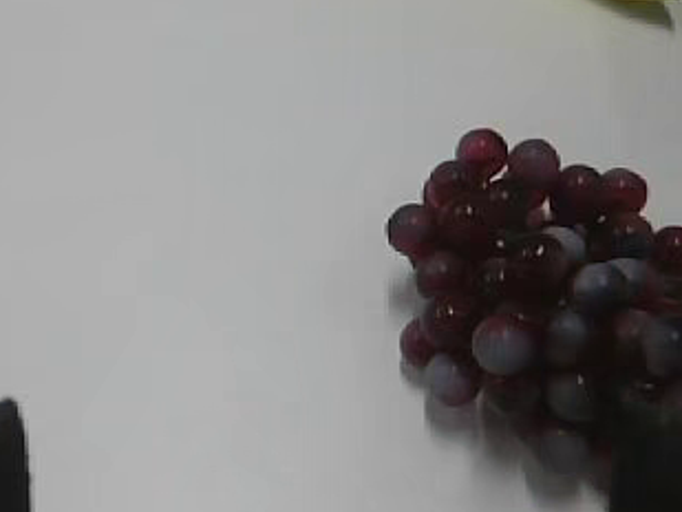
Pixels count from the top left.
I'd like the distance from the camera to the point at 45,446. (Unit: metres) Tell me briefly.
=> The camera is 0.377 m from the point at 45,446.
Which object has the greater depth, the point at 665,323 or the point at 36,418? Tell me briefly.
=> The point at 36,418 is farther.
Could you estimate how far the point at 197,482 is from the camera? (Unit: metres) Tell me briefly.
=> It's about 0.370 m away.
distance camera the point at 484,407
(Unit: metres) Tell me briefly.
=> Estimated at 0.390 m.
